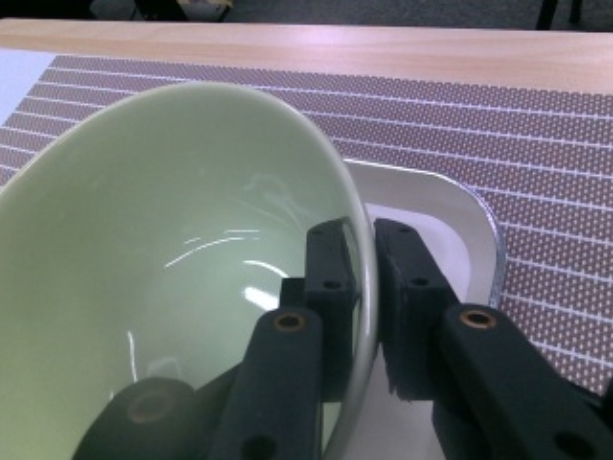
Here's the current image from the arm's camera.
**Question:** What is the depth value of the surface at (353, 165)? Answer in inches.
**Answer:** That's 6.1 in.

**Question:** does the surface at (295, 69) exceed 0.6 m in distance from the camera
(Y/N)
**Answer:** N

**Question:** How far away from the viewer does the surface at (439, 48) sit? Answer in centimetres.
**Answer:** It's about 21.5 cm away.

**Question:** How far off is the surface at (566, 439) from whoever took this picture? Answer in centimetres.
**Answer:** Roughly 4.6 cm from the viewpoint.

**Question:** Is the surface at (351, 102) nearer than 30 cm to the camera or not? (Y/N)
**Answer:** Y

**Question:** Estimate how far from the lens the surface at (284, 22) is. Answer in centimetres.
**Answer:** Roughly 133.8 cm from the viewpoint.

